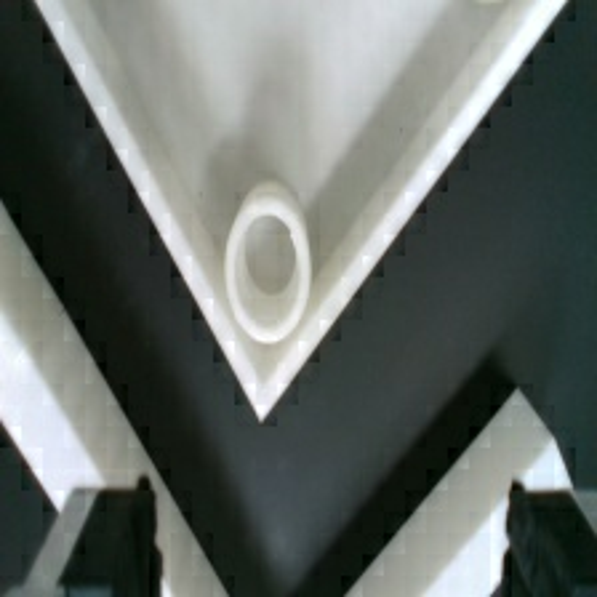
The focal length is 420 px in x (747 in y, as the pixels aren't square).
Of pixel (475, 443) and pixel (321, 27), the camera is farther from pixel (475, 443).
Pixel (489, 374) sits 20.1 centimetres from the camera.
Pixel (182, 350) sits 19.2 centimetres from the camera.
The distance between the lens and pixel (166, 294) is 18.7 centimetres.
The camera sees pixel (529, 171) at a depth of 18.7 centimetres.
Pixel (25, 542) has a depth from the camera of 20.4 centimetres.
